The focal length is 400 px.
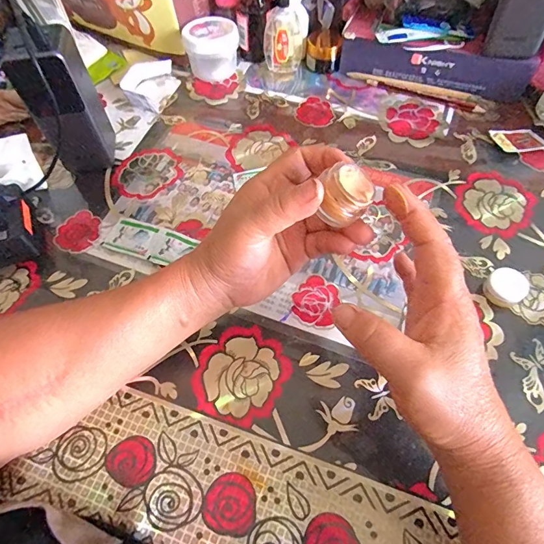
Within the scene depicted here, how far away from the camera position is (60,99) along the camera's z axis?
0.35 m

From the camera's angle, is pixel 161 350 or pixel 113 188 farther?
pixel 113 188

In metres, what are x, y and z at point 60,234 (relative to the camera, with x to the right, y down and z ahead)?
(-0.213, -0.038, 0.395)

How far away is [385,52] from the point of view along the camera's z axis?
47.4cm

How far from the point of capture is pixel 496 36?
1.410ft

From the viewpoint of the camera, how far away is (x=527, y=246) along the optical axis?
37.1 centimetres

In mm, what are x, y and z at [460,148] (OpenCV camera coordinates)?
(204, -134, 436)

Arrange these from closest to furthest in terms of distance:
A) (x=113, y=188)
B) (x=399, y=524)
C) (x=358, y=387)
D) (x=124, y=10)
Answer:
1. (x=399, y=524)
2. (x=358, y=387)
3. (x=113, y=188)
4. (x=124, y=10)

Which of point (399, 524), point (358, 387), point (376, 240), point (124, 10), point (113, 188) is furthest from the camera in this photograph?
point (124, 10)

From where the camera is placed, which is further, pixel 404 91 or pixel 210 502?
pixel 404 91

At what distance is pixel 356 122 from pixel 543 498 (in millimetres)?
395

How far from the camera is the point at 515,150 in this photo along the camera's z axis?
42.4 centimetres

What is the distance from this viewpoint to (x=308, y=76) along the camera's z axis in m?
0.52

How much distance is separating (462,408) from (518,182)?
30.9cm

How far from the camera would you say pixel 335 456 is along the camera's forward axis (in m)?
0.28

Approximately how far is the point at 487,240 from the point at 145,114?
405mm

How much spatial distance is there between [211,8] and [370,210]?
1.140ft

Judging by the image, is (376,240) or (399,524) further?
(376,240)

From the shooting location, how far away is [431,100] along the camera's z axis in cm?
47.9

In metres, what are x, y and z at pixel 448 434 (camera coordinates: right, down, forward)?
(0.088, 0.081, 0.200)

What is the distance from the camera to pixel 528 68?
1.446 ft

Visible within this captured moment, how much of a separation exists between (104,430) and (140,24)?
18.61 inches

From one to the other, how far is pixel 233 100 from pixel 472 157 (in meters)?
0.28
